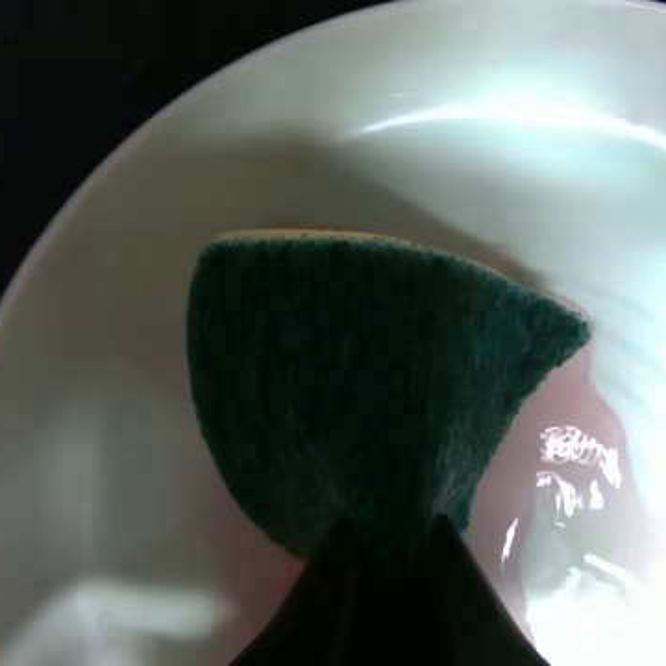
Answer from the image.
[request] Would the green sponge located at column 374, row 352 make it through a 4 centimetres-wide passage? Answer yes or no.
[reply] No
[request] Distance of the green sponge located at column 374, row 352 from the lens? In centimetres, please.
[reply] About 8.2 centimetres
